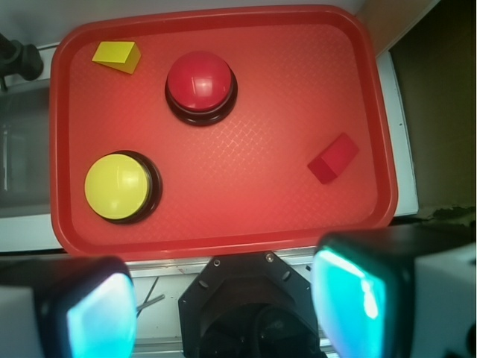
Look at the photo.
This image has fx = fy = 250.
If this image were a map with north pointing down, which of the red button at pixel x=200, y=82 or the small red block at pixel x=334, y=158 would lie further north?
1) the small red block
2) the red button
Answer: 1
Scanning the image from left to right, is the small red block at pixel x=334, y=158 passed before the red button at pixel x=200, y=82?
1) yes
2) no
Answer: 2
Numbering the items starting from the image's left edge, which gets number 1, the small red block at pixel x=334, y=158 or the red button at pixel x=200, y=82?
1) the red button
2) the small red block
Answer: 1
